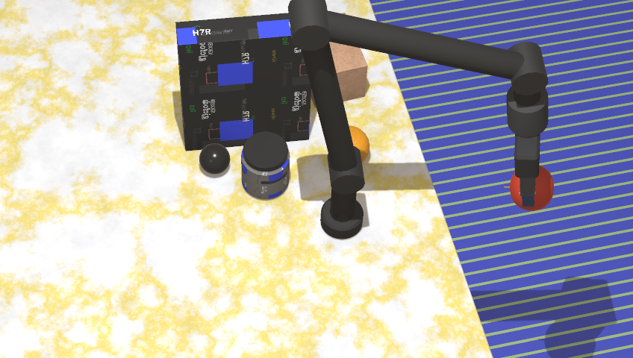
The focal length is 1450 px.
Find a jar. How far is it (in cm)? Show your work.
Location: (265, 165)
Edge pixels: (265, 132), (265, 198)
Apparent size = 198 − 132 = 66 px
True size ≈ 12.2 cm
Depth = focal length × true size ÷ apparent size = 1450 × 12.2 ÷ 66 = 268.0 cm
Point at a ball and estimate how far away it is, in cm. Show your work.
Location: (214, 158)
Edge pixels: (203, 148), (225, 169)
Apparent size = √((225 − 203)² + (169 − 148)²) = 30 px
True size ≈ 5.4 cm
Depth = focal length × true size ÷ apparent size = 1450 × 5.4 ÷ 30 = 261.0 cm
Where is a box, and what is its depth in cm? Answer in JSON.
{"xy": [241, 80], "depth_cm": 255.3}
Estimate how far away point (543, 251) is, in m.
3.471
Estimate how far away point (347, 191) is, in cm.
248.6
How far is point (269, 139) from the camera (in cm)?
259.9
